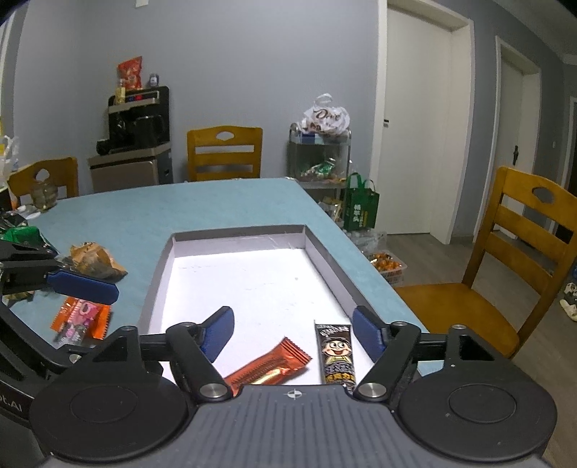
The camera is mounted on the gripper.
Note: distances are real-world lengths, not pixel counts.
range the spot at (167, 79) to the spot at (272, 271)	1.57 m
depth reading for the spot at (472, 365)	0.05 m
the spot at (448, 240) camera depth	2.16 m
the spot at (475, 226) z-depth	2.20 m
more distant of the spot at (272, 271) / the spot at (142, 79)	the spot at (142, 79)
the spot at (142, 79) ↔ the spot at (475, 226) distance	2.99 m
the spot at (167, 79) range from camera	1.25 m
